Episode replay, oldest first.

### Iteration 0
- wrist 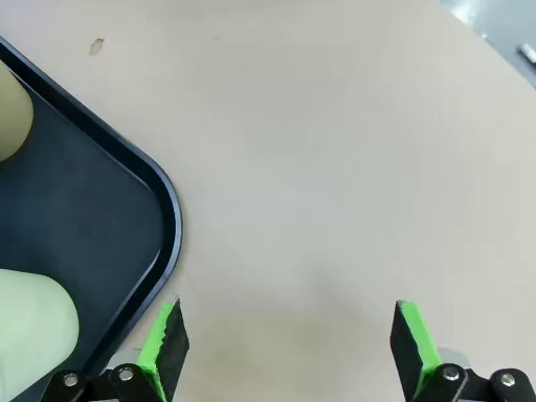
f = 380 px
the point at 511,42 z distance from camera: 136 cm

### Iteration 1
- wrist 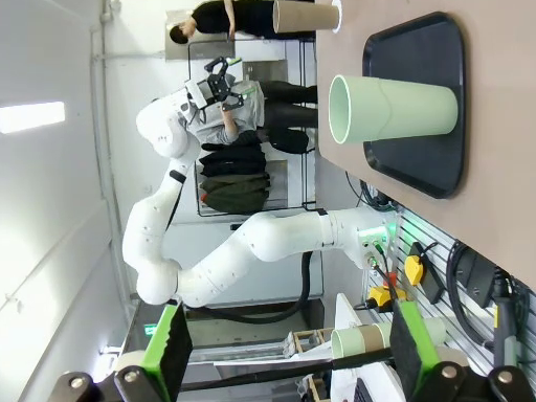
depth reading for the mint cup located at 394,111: 43 cm
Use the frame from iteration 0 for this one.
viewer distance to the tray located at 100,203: 24 cm
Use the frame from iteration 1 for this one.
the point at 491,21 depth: 35 cm
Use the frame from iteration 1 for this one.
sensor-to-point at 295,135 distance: 427 cm
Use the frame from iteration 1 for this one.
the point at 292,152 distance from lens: 428 cm
